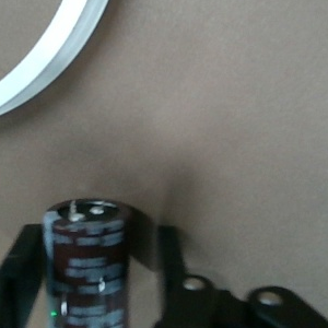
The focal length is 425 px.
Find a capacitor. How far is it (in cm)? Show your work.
Position in the image: (86, 278)
Edge pixels: (47, 279), (127, 279)
Span in pixels = 127 - 47 = 80 px
Actual span ≈ 2.7 cm
Depth = focal length × actual span / span in pixels = 425 × 2.7 / 80 = 14.3 cm
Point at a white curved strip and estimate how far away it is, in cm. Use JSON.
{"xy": [45, 71], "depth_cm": 14.0}
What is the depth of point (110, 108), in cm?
15.5
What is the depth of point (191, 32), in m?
0.146
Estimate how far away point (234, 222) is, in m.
0.150
